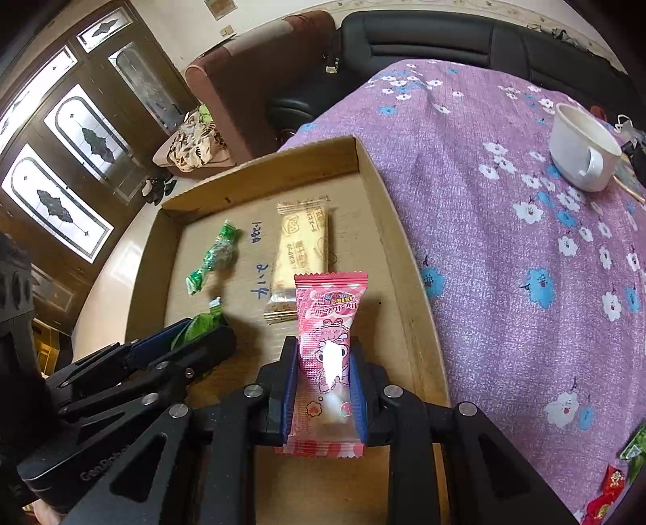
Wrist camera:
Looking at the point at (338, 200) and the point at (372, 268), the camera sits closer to the point at (372, 268).
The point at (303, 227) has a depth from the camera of 17.4 centimeters.
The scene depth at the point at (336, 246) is 17.4 centimeters.
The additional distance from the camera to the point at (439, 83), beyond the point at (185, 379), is 15.7 centimeters.
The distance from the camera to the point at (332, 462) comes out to 11.2 centimeters.
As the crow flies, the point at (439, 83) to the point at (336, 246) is 33.1 centimeters.
